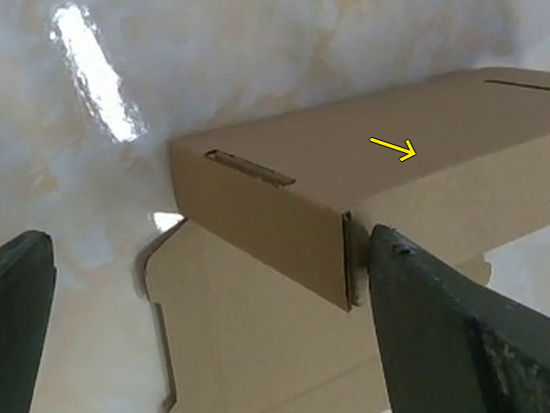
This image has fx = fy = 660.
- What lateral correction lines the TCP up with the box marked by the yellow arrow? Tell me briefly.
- It's 0.06 meters right.
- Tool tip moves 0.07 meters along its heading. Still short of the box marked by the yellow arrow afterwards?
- no
